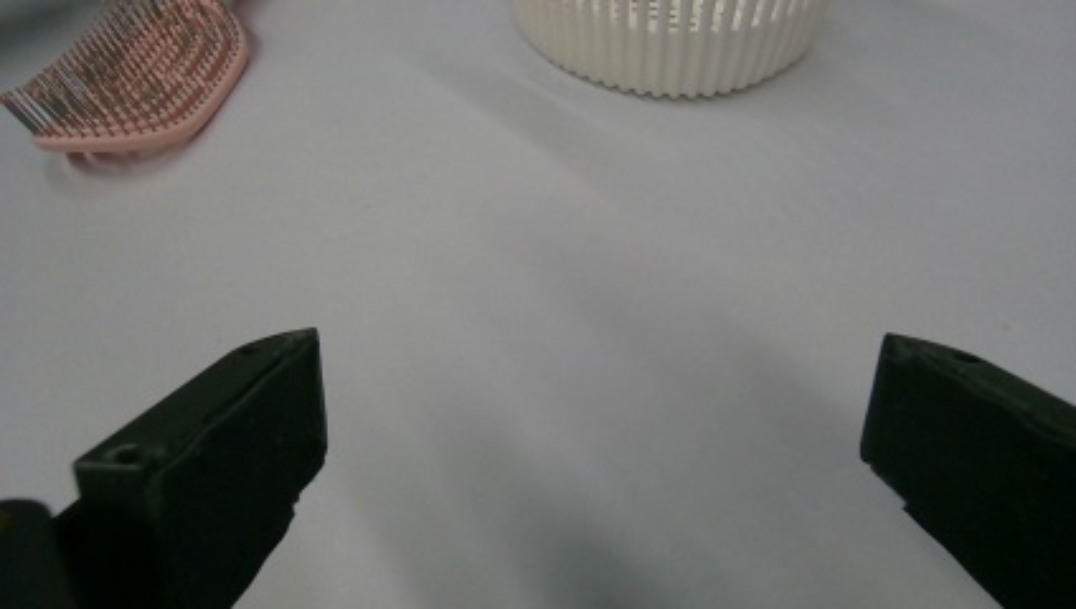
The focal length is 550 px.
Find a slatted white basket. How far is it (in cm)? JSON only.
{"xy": [656, 46], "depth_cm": 21.6}
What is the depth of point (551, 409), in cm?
16.4
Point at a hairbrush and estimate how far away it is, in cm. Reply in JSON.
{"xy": [128, 95], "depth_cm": 26.0}
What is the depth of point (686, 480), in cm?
14.8
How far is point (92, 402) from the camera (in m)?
0.180
